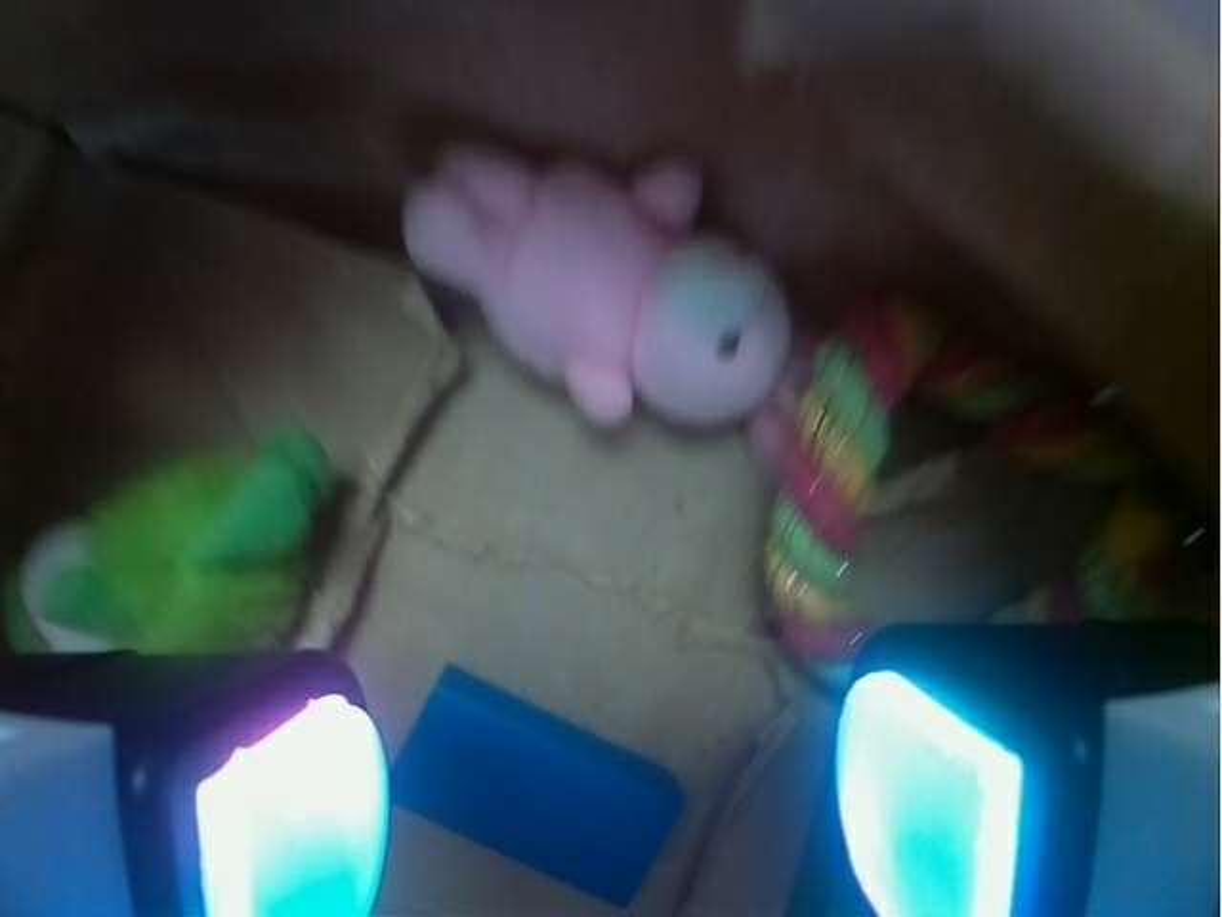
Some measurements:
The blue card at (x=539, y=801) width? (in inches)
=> 1.3 inches.
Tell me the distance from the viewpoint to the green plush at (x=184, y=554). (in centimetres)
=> 11.0 centimetres.
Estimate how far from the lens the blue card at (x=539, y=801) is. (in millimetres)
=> 140 millimetres.
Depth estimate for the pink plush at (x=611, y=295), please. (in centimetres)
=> 12.3 centimetres.
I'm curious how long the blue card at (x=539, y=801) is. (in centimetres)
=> 6.3 centimetres.
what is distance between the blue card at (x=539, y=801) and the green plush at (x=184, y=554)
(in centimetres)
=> 9.1 centimetres.
